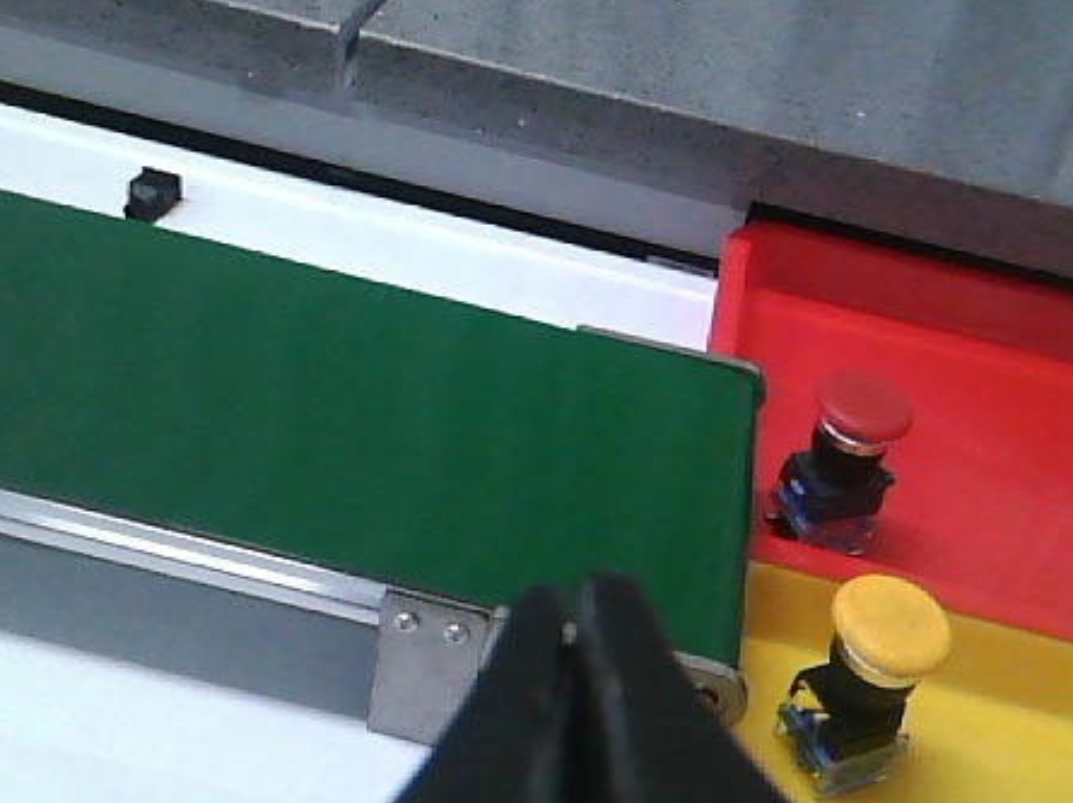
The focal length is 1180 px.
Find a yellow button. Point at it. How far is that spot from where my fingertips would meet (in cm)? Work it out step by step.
Where the fingertips would meet: pixel (599, 676), depth ≈ 11.7 cm
Yellow button: pixel (890, 620), depth ≈ 37.2 cm
Forward = object depth - fingertip depth = 37.2 - 11.7 = 25.5 cm
Right of the fingertips ≈ 9.7 cm
Down from the fingertips ≈ 5.3 cm
Straight-line distance = √(forward² + right² + down²) = √(25.5² + 9.7² + 5.3²) = 27.8 cm
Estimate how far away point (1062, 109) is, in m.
0.68
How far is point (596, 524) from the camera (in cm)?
39.5
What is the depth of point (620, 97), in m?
0.59
